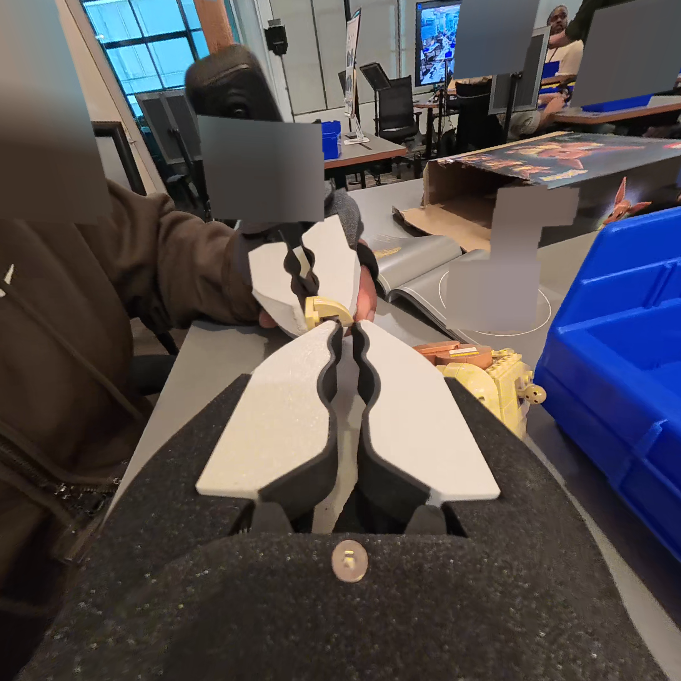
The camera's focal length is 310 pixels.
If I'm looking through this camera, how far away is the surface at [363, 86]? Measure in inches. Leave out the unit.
175.0
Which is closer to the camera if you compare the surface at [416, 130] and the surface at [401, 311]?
surface at [401, 311]
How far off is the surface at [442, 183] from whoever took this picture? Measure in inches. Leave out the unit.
22.6
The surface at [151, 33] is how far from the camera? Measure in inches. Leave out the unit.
181.1
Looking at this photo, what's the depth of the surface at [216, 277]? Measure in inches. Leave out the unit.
13.3
